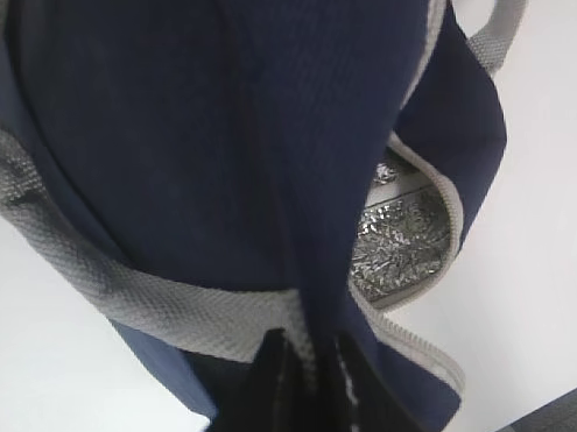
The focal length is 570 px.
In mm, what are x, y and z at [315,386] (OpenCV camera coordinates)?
(5, 30, 100)

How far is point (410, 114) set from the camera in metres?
0.293

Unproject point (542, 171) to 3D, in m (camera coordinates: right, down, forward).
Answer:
(0.157, -0.027, 0.356)

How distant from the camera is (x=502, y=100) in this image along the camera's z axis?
1.123ft

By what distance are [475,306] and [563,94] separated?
0.141 m

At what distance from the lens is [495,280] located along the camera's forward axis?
35.5cm

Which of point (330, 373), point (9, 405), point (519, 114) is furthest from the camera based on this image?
point (519, 114)

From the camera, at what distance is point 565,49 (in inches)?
13.84

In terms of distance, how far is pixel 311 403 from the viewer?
0.100 metres

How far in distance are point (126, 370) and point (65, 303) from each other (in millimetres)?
48

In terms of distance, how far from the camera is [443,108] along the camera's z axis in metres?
0.300

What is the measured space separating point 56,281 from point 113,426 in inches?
3.29

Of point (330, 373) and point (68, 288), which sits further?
point (68, 288)

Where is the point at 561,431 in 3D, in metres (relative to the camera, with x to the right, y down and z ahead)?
(0.618, 0.489, 1.308)

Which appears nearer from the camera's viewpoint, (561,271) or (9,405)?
(9,405)

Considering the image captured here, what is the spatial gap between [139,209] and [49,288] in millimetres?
182

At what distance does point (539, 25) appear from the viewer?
345 millimetres

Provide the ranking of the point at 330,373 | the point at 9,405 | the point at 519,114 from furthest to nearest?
1. the point at 519,114
2. the point at 9,405
3. the point at 330,373

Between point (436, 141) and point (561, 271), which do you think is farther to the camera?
point (561, 271)

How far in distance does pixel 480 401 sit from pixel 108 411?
22.3 centimetres

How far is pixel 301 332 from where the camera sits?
108 millimetres

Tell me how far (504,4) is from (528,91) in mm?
53

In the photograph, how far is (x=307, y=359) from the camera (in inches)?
4.13
